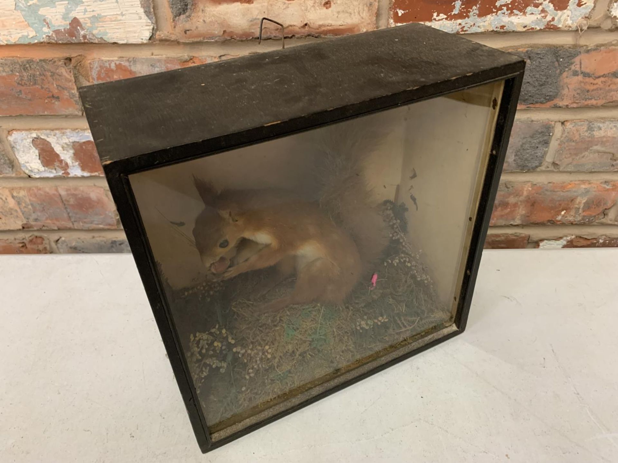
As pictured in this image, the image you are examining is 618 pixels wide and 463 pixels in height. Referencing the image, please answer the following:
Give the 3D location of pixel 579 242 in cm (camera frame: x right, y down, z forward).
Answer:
(52, 2, 92)

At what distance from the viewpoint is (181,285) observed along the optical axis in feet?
1.55

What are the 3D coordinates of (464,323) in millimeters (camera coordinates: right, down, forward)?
(225, 133, 697)

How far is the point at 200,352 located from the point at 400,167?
31cm

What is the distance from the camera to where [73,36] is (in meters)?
0.67

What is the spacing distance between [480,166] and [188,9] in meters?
0.44

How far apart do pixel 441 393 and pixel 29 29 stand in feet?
2.46

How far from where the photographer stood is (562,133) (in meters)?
0.78

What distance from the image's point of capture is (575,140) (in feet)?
2.58

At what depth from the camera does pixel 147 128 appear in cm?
40

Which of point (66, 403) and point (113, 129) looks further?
point (66, 403)

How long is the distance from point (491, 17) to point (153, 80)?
1.56ft

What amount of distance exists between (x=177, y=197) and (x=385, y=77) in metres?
0.23

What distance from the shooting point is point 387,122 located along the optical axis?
0.51m

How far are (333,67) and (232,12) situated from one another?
0.77ft

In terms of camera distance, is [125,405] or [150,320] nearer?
[125,405]

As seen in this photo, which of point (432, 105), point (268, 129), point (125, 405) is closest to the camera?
point (268, 129)

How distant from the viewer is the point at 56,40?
0.68 metres

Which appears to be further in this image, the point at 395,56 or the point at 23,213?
the point at 23,213

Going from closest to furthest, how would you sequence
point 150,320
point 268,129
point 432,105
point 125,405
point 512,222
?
point 268,129 < point 432,105 < point 125,405 < point 150,320 < point 512,222

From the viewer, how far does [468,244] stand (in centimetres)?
63

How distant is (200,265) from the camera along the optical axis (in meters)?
0.48

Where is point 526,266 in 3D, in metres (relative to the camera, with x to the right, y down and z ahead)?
(0.38, 0.06, 0.83)
